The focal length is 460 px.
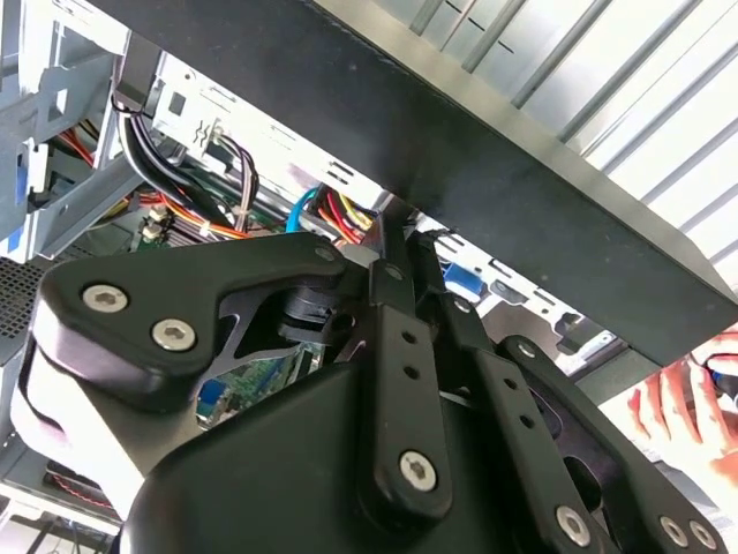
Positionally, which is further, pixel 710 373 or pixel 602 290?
pixel 710 373

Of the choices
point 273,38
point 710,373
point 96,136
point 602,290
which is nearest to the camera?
point 273,38

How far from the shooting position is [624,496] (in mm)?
85

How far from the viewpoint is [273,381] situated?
17.06 inches

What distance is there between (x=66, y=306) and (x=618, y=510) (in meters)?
0.102

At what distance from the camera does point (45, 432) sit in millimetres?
78

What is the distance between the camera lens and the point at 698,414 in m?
0.387

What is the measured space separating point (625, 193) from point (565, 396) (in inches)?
4.64

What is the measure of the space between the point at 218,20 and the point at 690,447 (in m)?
0.483

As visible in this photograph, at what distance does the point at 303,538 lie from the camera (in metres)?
0.055

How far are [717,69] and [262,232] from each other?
1.048ft

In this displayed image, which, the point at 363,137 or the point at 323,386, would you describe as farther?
the point at 363,137

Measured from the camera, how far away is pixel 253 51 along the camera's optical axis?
0.132 meters

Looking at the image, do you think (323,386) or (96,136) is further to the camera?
(96,136)

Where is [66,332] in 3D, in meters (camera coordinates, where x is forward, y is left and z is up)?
(0.065, 0.043, -0.008)

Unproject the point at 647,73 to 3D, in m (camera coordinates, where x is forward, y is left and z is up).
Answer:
(0.276, -0.171, 0.123)

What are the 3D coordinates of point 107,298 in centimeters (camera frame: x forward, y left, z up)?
(7.1, 4.1, -0.4)

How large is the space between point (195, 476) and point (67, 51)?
170 millimetres

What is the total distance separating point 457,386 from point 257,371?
1.309 ft

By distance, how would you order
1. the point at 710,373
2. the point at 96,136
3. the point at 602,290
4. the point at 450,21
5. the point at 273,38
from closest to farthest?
1. the point at 273,38
2. the point at 602,290
3. the point at 450,21
4. the point at 96,136
5. the point at 710,373

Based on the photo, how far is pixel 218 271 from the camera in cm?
8.9

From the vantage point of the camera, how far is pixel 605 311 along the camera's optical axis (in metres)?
0.169

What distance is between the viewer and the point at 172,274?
0.269 feet
